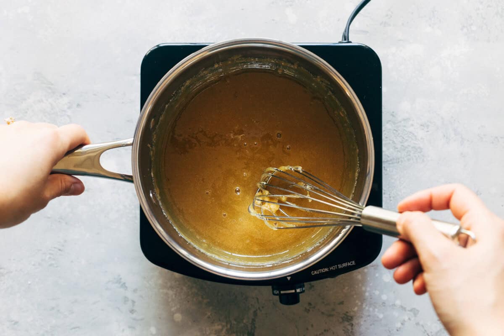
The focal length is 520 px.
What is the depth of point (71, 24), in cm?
52.5
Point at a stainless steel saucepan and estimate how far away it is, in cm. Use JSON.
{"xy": [169, 112], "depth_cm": 46.7}
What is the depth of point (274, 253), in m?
0.470
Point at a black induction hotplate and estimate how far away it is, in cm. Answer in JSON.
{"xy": [358, 238], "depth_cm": 45.2}
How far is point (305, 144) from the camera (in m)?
0.468
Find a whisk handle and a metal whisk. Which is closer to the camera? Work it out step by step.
Whisk handle: pixel (390, 217), depth ≈ 35.4 cm
Metal whisk: pixel (321, 206), depth ≈ 47.0 cm
Compare the depths: 35.4 < 47.0
Answer: whisk handle
